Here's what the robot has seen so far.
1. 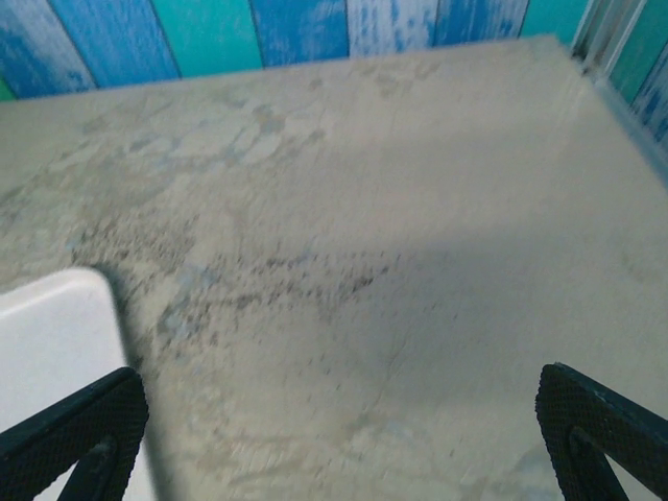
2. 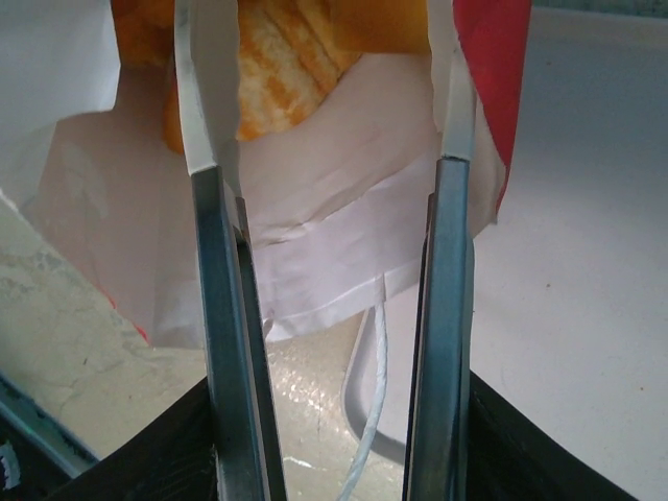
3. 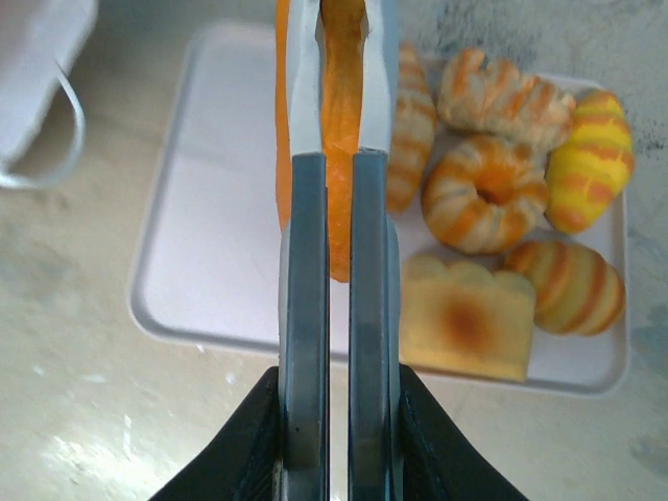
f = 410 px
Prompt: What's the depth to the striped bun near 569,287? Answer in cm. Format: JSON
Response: {"value_cm": 28.3}

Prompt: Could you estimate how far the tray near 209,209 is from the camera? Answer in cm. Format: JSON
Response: {"value_cm": 32.4}

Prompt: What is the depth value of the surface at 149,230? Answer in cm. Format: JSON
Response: {"value_cm": 31.4}

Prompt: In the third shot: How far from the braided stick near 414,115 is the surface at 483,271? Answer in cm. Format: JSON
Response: {"value_cm": 12.4}

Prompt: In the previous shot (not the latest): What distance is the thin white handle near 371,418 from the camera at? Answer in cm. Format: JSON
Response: {"value_cm": 25.4}

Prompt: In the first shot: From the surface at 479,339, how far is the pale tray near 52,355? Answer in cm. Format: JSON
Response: {"value_cm": 27.6}

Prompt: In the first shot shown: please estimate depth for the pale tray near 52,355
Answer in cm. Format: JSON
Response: {"value_cm": 26.6}

